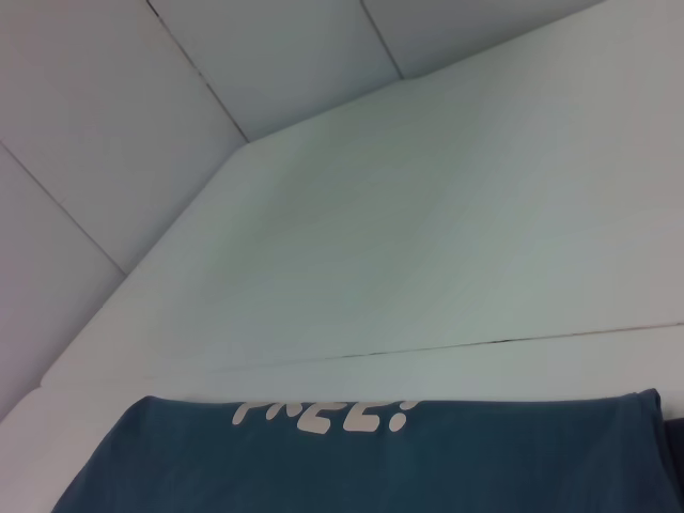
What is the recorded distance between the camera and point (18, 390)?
35.66 inches

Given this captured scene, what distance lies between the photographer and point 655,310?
40.3 cm

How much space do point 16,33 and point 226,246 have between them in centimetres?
44.5

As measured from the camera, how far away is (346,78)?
3.497 ft

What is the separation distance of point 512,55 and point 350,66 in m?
0.29

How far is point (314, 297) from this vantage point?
0.65 metres

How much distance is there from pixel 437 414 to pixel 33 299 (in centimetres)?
71.9

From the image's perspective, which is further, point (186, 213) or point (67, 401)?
point (186, 213)

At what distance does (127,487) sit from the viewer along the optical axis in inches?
21.90

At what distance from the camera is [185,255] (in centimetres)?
95.7

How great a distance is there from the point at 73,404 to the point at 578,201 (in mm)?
615

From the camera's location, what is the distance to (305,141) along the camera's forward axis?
3.477ft

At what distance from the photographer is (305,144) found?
3.444 feet

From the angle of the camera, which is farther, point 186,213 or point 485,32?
point 186,213

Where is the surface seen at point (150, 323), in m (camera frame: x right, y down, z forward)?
(-0.256, 0.082, 0.840)

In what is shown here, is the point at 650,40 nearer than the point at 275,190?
Yes

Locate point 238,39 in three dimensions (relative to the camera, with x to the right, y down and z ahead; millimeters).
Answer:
(-185, -373, 1100)
